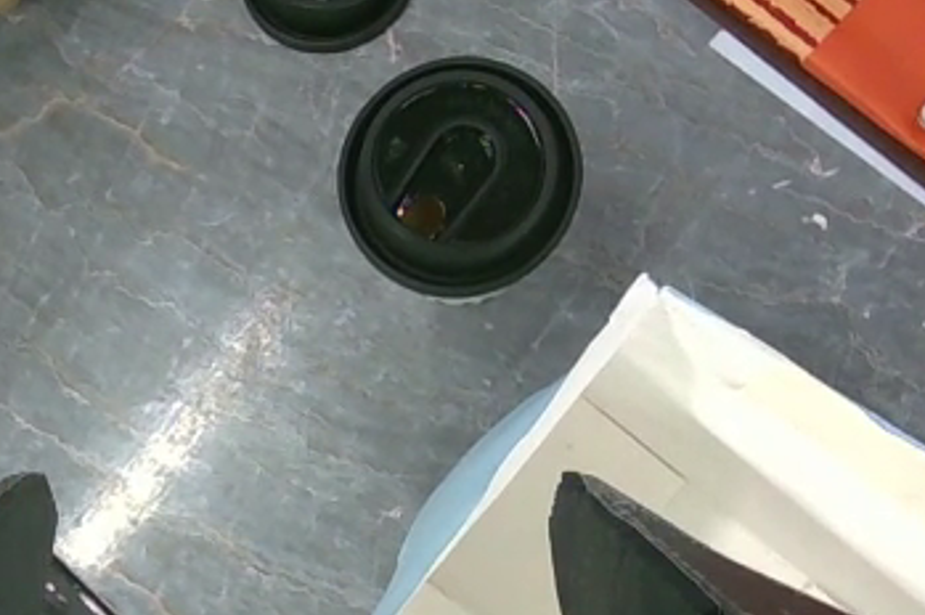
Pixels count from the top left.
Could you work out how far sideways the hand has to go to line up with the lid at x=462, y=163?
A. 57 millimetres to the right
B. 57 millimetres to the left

A

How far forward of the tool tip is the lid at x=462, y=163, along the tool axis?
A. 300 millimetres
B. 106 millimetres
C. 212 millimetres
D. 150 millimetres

C

